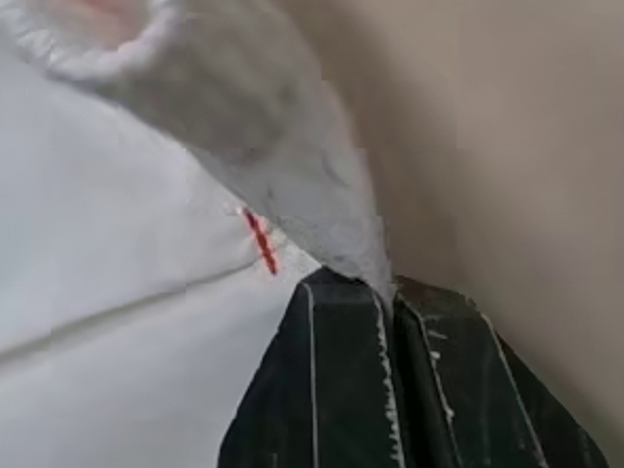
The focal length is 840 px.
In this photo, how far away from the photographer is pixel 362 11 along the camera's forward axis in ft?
0.385

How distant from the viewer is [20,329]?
0.361 feet

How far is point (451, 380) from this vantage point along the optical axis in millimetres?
69

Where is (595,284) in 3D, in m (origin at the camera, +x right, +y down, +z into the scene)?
(0.034, 0.006, 0.101)

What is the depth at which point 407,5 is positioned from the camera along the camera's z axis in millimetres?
117

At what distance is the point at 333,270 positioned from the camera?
0.279 ft

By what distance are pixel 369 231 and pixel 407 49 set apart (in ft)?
0.127

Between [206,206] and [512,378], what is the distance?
4.7cm

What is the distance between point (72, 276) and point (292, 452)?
5.5 centimetres

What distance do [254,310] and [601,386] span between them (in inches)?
1.63

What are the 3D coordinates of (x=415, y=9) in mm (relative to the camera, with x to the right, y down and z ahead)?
(14, -31, 117)

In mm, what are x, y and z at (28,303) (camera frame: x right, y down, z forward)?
(-37, 9, 110)

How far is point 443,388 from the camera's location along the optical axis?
0.224 ft

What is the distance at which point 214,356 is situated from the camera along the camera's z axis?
100 mm

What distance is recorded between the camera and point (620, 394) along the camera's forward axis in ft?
0.316

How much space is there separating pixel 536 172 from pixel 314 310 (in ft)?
0.145

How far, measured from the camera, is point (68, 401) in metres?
0.107
